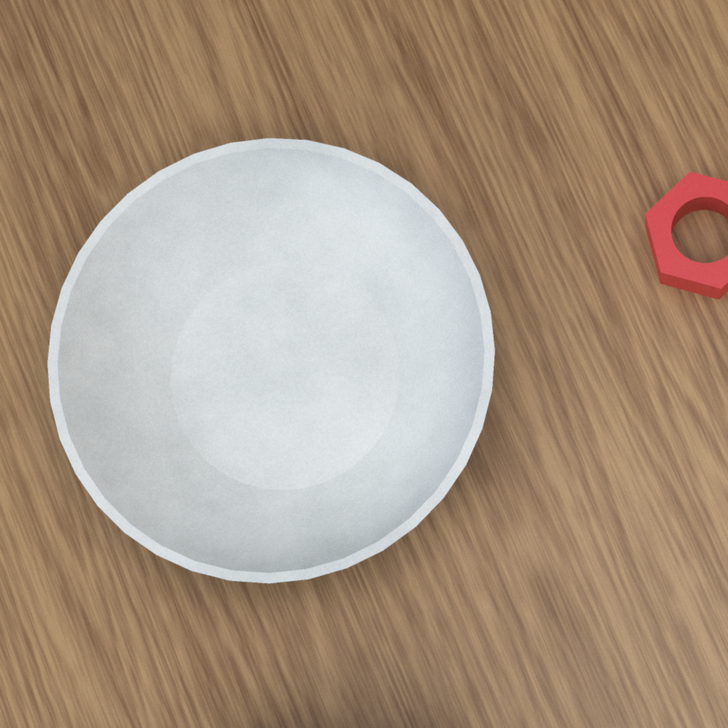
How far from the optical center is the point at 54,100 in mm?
761

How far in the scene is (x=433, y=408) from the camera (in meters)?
0.716

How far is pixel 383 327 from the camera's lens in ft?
2.401

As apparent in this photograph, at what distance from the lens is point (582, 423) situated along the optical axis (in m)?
0.724

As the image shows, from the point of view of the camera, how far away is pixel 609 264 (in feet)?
2.399

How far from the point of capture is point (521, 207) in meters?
0.737

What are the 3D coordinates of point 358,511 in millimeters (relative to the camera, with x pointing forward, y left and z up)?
(712, 2, -44)

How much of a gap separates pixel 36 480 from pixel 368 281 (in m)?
0.120

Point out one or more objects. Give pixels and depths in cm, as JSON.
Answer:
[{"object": "bowl", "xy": [271, 360], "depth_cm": 73.4}]

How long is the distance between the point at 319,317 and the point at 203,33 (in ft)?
0.332

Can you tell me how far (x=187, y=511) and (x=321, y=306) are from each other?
76 millimetres

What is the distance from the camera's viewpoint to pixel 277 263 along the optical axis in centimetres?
73.9

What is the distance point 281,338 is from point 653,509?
12.5 cm

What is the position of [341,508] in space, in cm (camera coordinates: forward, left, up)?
(71.6, 0.7, -4.3)

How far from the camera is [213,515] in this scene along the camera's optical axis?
71.8 cm
